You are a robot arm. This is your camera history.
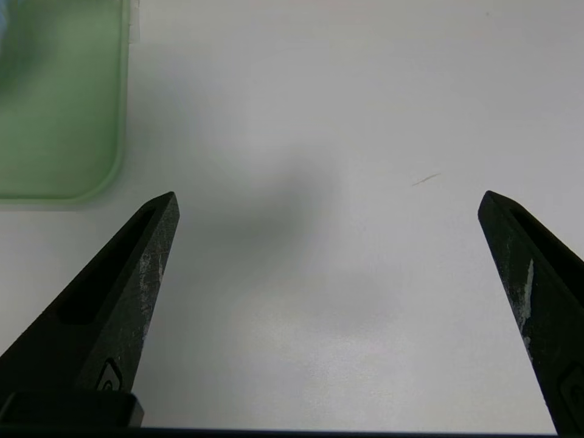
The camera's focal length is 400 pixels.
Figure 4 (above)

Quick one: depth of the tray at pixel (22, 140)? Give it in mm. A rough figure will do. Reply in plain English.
Maybe 248 mm.
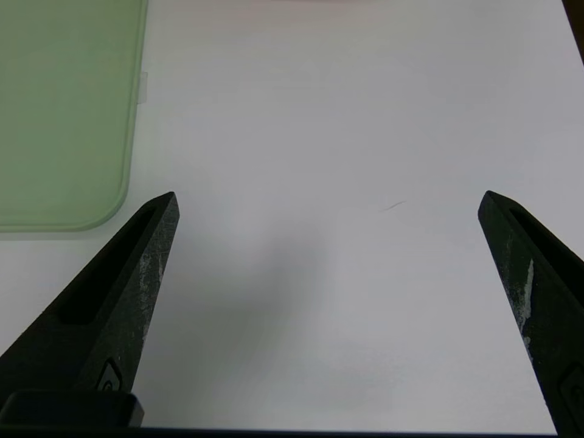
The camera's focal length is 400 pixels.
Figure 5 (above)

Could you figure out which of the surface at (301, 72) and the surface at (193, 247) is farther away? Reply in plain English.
Probably the surface at (301, 72).
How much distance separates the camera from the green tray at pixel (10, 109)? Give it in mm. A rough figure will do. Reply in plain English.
I'd estimate 303 mm.
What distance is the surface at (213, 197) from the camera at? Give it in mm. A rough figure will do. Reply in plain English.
Close to 294 mm.
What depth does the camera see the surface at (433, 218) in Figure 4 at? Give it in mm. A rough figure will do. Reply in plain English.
Depth: 266 mm.
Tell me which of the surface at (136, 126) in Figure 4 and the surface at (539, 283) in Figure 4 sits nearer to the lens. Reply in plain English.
The closer one is the surface at (539, 283) in Figure 4.
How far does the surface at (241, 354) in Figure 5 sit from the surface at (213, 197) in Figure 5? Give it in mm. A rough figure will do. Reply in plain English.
Approximately 114 mm.
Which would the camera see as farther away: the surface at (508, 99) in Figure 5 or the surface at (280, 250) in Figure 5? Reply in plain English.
The farther one is the surface at (508, 99) in Figure 5.
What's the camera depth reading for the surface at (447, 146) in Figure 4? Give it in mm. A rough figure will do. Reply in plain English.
The surface at (447, 146) in Figure 4 sits about 272 mm away.
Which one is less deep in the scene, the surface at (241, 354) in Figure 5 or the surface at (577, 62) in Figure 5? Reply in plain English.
The surface at (241, 354) in Figure 5 is in front.
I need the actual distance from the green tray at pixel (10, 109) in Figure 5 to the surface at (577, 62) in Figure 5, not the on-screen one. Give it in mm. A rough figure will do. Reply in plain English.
They're about 495 mm apart.
